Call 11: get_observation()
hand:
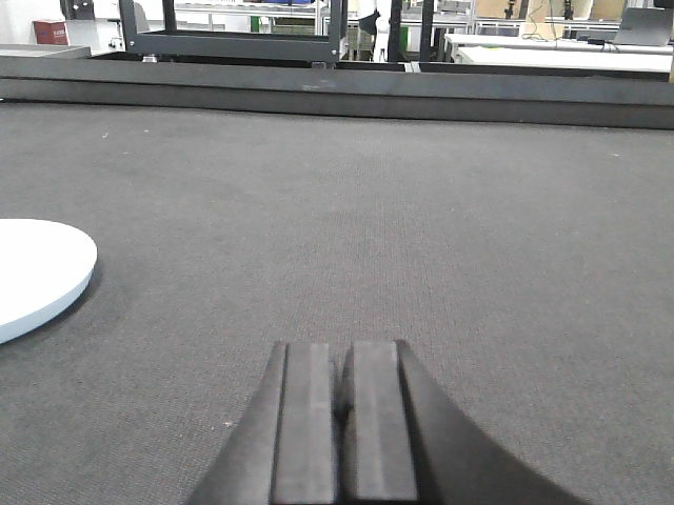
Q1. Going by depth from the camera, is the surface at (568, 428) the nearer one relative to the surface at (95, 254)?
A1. yes

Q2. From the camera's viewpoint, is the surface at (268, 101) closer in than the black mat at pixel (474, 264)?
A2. no

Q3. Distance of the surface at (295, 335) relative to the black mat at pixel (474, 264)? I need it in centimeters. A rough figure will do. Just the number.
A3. 19

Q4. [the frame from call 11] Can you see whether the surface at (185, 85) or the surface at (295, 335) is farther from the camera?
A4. surface at (185, 85)

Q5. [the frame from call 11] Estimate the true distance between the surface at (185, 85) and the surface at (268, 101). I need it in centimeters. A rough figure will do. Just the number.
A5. 21

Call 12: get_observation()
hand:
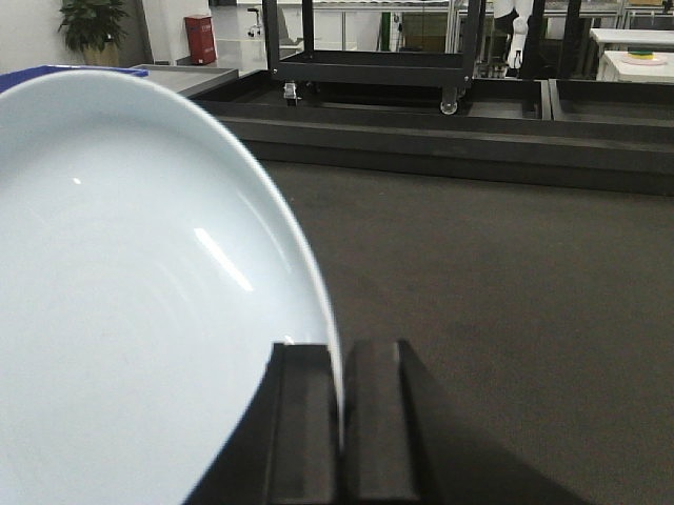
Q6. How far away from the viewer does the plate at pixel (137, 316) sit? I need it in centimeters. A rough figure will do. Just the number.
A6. 17

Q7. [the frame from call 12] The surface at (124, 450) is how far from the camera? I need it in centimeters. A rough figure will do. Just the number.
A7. 16

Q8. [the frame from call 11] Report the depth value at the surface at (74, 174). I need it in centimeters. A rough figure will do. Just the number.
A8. 66

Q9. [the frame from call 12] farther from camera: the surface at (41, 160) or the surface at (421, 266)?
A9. surface at (421, 266)

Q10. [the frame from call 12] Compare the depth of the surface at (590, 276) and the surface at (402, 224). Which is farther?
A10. surface at (402, 224)

